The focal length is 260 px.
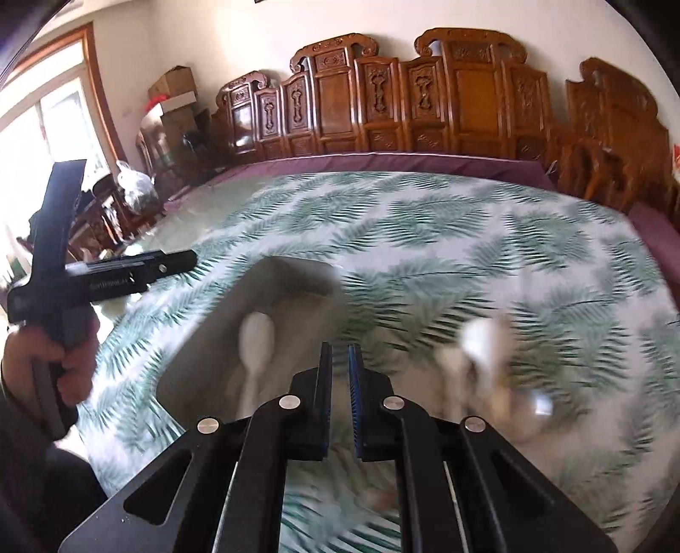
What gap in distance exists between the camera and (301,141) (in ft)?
4.350

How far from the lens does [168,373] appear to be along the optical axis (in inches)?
8.24

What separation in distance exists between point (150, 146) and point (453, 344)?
7.056 feet

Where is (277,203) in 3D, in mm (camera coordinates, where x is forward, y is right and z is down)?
(577, -141, -194)

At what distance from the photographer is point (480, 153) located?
92.4cm

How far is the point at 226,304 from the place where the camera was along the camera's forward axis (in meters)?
0.275

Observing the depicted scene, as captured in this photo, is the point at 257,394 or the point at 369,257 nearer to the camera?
the point at 257,394

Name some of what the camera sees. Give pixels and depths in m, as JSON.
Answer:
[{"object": "tray", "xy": [212, 374], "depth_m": 0.259}]

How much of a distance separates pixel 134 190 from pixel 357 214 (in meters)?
1.857

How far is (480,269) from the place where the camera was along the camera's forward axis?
299 millimetres

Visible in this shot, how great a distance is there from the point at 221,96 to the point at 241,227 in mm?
1635

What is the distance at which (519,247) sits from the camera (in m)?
0.313

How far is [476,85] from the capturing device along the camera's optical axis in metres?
0.765

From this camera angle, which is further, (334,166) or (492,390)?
(334,166)

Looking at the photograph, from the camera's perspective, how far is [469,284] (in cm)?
28.6

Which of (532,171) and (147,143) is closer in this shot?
(532,171)

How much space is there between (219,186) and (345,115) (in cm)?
74.6

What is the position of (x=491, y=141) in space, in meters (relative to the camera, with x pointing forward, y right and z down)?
(0.870, 0.670, -0.634)
